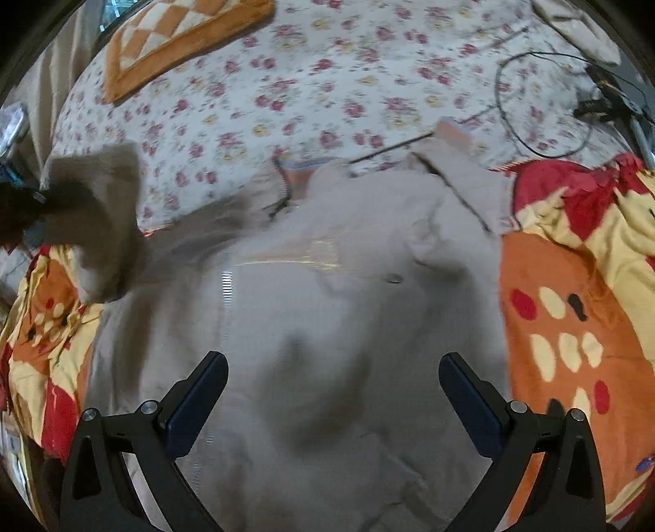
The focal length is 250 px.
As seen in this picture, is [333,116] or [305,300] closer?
[305,300]

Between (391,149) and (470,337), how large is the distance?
0.277m

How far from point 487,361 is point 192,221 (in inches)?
15.51

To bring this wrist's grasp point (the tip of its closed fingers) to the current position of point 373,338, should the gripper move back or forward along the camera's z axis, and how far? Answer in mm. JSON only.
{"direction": "forward", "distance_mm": 32}

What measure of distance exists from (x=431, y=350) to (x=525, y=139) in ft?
1.275

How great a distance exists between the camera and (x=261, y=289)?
201 mm

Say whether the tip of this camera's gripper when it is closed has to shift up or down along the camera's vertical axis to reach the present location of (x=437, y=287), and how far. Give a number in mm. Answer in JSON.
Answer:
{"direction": "up", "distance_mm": 31}

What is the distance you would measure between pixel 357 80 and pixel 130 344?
44.5 cm

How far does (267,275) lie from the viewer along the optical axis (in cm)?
20.4

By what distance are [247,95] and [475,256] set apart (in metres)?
0.388

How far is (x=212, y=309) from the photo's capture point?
0.656 ft

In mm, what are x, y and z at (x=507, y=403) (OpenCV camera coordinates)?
(60, 42, 63)

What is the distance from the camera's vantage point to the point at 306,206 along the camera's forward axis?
0.710 ft

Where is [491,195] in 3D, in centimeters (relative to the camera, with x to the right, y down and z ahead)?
(15.0, -7.9, 19.2)

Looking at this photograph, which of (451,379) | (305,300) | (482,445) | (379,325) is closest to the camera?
(482,445)

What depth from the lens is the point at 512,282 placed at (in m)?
0.192

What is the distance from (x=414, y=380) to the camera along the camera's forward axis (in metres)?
0.142

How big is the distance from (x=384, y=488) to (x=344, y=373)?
0.261ft

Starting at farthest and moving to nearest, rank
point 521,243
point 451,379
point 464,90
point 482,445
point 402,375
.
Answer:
point 464,90
point 521,243
point 402,375
point 451,379
point 482,445

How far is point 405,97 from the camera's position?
28.0cm

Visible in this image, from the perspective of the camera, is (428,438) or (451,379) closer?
(451,379)

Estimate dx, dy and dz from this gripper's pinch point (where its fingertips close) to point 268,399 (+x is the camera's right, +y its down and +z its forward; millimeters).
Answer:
(-43, 43, 21)

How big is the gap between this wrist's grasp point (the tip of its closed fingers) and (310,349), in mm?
43

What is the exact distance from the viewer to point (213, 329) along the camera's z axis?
7.53 inches

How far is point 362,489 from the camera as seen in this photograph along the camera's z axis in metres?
0.107

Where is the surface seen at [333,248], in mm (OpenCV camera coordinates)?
(1, -26, 206)
